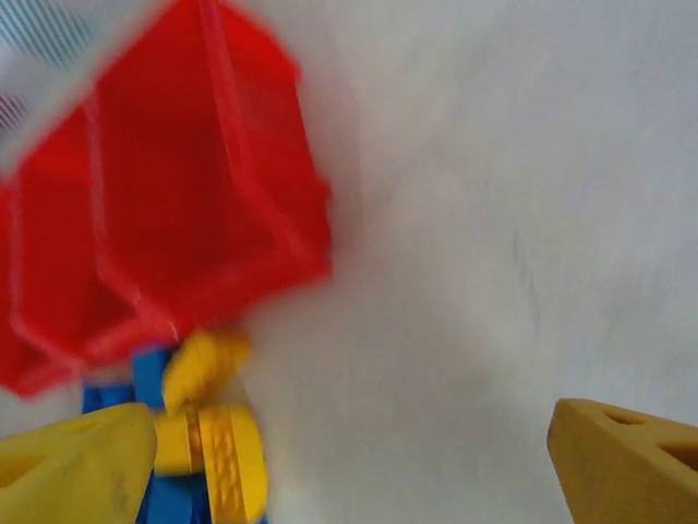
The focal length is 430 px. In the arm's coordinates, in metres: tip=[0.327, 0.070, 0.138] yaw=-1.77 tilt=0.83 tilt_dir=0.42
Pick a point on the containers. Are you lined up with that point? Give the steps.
Containers: at (175, 218)
Spot straight below the gripper: (498, 380)
Gap right in the image ≈ -0.198 m
Gap up in the image ≈ 0.104 m
Image right, in the arm's axes = (cos(yaw), sin(yaw)) = (cos(-1.77), sin(-1.77)) = (-0.198, -0.980)
Image up, in the arm's axes = (-sin(yaw), cos(yaw)) = (0.980, -0.198)
Move = gap right * image right + gap up * image up = -0.198 * (-0.198, -0.980) + 0.104 * (0.980, -0.198) = (0.141, 0.173) m
Goal = tip + move = (0.327, 0.070) + (0.141, 0.173) = (0.468, 0.243) m
Distance to move = sqrt(0.141^2 + 0.173^2) = 0.223 m
Lined up (within 0.02 m)? 0.223 >= 0.02, so no
